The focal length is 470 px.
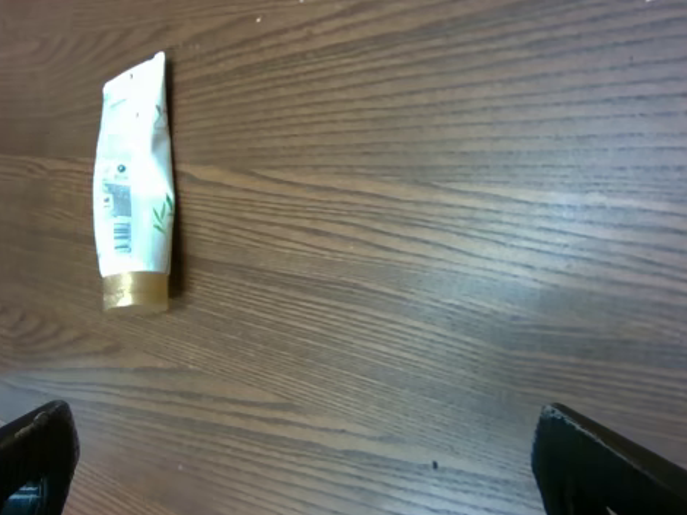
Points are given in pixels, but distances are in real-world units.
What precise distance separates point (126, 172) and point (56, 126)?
16.5 centimetres

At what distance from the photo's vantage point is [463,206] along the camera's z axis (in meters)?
0.29

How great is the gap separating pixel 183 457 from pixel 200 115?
278 mm

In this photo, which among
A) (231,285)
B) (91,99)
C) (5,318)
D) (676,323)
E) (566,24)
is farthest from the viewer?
(5,318)

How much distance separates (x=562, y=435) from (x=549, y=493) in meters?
0.01

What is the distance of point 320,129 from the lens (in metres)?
0.33

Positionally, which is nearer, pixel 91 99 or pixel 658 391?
pixel 658 391

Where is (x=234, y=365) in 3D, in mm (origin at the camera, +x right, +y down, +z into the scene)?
(-84, 83, 356)

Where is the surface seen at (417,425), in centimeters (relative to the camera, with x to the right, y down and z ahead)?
(4.6, 10.5, 30.2)

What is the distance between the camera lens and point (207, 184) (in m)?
0.37

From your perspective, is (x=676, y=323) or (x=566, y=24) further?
(x=566, y=24)

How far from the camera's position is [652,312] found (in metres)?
0.26

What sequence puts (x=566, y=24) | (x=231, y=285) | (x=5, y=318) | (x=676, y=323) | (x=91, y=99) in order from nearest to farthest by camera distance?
(x=676, y=323)
(x=566, y=24)
(x=231, y=285)
(x=91, y=99)
(x=5, y=318)

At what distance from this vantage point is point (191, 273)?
375 millimetres

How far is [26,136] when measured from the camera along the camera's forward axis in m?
0.47

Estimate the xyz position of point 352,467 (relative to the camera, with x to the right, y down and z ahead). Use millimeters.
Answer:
(5, 140, 317)

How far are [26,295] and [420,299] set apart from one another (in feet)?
1.34

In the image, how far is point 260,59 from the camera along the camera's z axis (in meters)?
0.35

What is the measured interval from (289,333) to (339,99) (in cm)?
16.8

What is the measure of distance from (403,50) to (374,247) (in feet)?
0.43

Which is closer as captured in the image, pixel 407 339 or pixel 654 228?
pixel 654 228

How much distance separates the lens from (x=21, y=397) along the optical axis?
460 millimetres

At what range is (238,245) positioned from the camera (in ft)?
1.18
